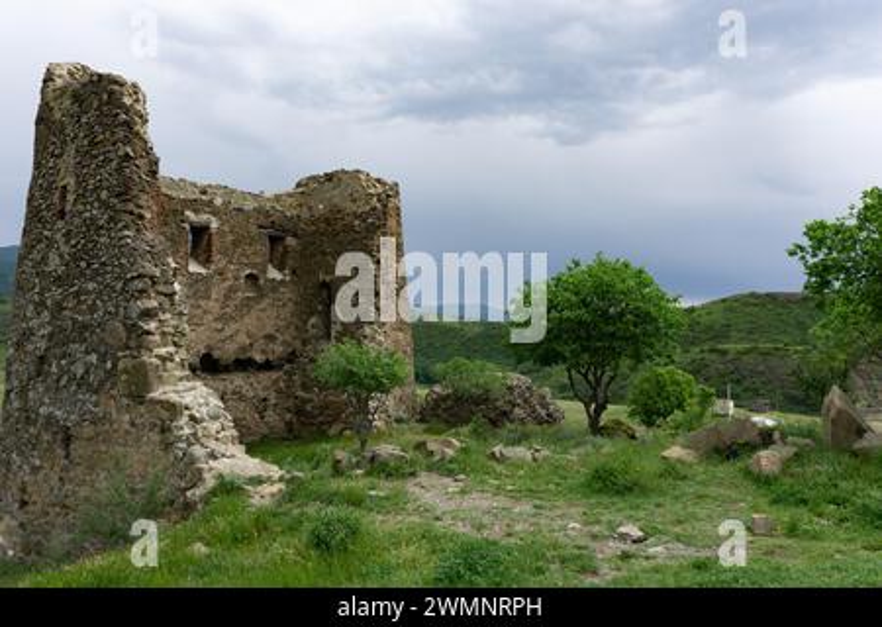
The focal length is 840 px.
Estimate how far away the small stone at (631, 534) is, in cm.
1002.3
